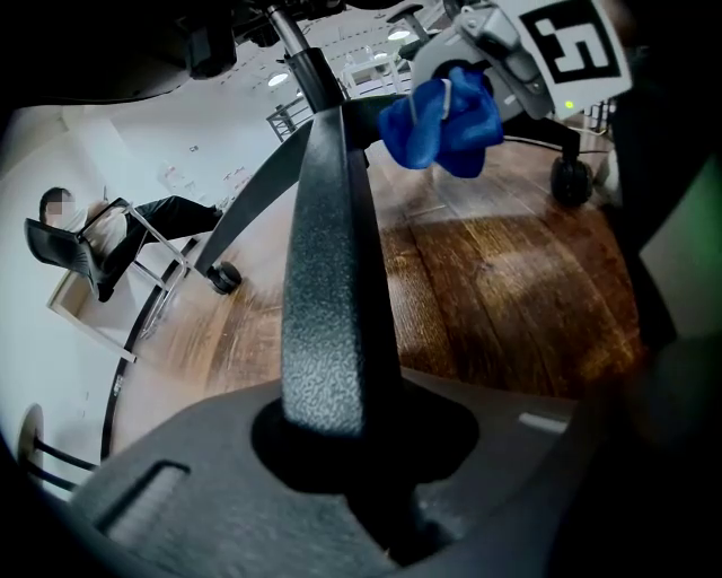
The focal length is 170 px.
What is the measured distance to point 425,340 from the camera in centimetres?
13.2

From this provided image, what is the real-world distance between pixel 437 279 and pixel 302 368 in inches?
5.64

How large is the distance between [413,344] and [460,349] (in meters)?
0.038

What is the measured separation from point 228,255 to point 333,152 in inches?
22.33

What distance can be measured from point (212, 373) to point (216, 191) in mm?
3742

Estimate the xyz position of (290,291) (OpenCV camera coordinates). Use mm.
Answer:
(-32, 3, 73)

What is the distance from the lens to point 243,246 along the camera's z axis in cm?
45.3

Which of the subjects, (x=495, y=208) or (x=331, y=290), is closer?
(x=331, y=290)

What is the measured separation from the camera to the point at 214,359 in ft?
0.702

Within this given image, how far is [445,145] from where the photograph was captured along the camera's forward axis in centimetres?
10.9

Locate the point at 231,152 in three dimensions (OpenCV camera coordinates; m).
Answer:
(-2.442, -2.471, 2.236)

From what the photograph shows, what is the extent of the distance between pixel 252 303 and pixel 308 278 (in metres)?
0.247

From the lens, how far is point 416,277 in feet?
0.558

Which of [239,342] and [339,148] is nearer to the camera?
[339,148]

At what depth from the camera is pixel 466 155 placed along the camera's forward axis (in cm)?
12.3

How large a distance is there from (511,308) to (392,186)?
0.979ft

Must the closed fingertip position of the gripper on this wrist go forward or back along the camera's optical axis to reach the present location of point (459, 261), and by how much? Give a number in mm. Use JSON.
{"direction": "forward", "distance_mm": 51}

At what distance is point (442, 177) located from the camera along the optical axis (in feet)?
0.881

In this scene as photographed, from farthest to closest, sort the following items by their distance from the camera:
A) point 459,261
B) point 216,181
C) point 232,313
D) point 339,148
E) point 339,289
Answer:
point 216,181 → point 232,313 → point 459,261 → point 339,148 → point 339,289

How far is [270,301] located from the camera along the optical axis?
238mm

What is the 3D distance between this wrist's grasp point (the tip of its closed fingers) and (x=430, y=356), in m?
0.047

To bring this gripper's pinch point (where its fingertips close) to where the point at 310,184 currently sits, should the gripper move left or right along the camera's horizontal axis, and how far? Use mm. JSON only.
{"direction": "left", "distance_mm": 39}

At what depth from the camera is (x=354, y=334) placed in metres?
0.061

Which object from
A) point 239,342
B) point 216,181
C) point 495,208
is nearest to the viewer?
point 495,208

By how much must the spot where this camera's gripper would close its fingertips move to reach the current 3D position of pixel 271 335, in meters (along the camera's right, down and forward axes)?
(-0.124, 0.012, 0.088)

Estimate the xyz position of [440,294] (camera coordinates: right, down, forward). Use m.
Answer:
(0.072, 0.009, 0.150)

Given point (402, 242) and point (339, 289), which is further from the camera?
point (402, 242)
